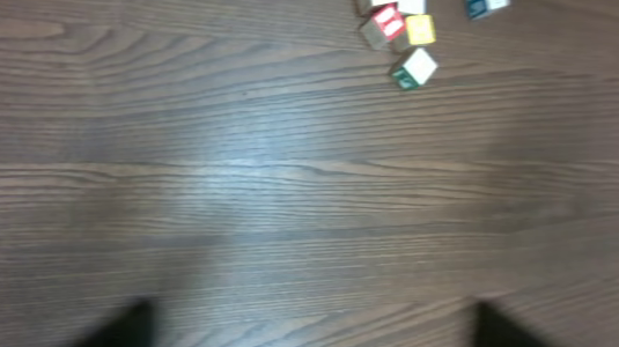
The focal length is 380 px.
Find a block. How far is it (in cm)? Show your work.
Position in the image: (415, 67)
Edge pixels: (399, 85), (428, 56)
Apparent size = √((428 − 399)² + (85 − 56)²) = 41 px
True size ≈ 4.2 cm
Depth = focal length × true size ÷ apparent size = 380 × 4.2 ÷ 41 = 38.9 cm
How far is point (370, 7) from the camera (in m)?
0.388
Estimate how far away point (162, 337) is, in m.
0.091
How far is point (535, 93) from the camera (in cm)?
48.4
